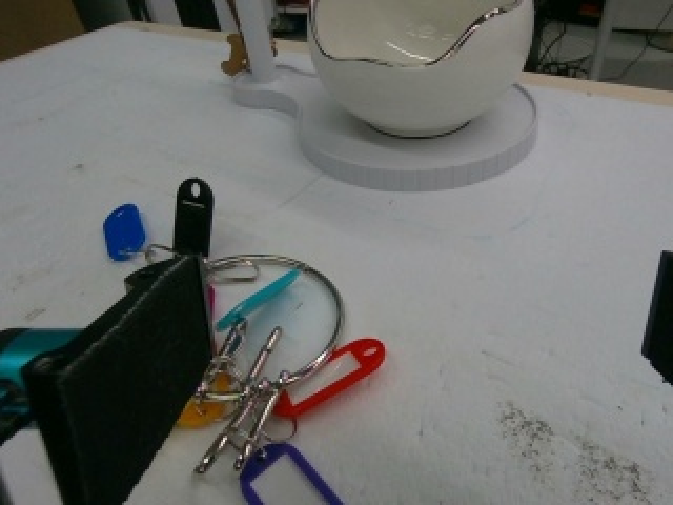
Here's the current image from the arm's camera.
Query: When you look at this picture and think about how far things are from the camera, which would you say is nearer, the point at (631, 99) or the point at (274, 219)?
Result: The point at (274, 219), by the look of it.
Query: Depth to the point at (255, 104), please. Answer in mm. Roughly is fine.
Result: 379 millimetres, roughly.
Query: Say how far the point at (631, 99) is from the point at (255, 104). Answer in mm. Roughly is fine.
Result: 293 millimetres or so.
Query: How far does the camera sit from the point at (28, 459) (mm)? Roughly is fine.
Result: Somewhere near 174 millimetres.
